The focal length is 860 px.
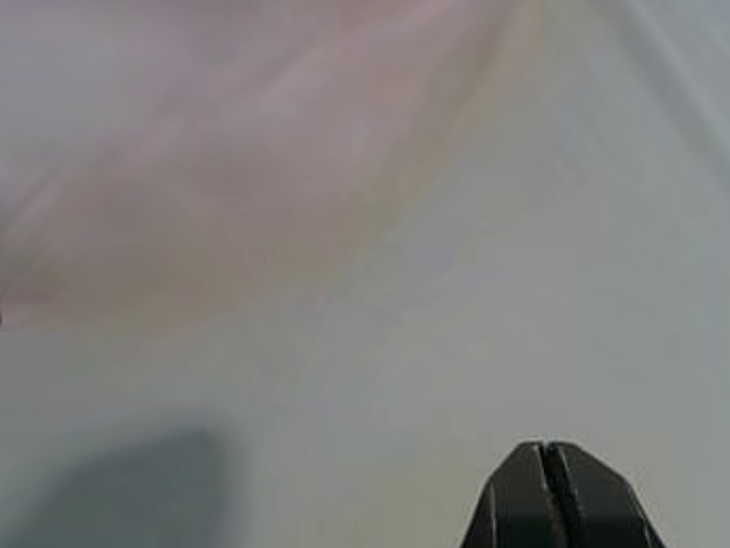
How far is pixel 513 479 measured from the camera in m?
0.089

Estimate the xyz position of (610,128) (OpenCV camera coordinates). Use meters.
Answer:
(0.080, -0.047, 0.278)

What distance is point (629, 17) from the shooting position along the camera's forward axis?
30.1 centimetres

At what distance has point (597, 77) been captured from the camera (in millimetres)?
286

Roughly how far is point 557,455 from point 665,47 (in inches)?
9.61

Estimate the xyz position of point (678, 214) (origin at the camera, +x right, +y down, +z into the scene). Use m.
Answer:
(0.100, -0.019, 0.267)

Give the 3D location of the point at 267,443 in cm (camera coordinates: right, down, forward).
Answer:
(-2.0, 3.6, 18.3)

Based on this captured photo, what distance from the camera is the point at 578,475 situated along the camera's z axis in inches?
3.44

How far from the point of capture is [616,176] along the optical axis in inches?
10.55

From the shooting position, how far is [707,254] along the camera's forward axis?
10.34 inches

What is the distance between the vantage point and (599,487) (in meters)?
0.084

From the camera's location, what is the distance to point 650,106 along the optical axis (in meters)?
0.287

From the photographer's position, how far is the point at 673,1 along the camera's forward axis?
1.065 feet
